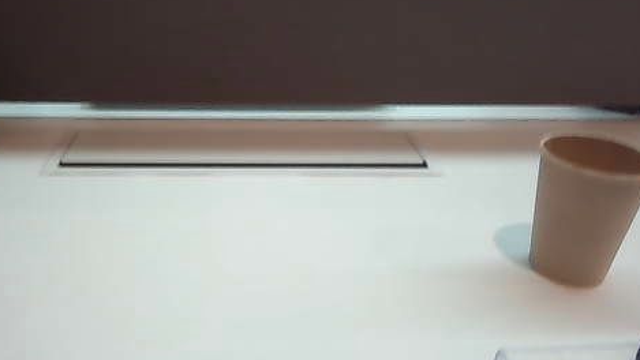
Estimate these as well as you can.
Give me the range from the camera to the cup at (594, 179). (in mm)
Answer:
Roughly 398 mm from the viewpoint.
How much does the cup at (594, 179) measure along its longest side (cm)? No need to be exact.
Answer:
It's about 11 cm long.
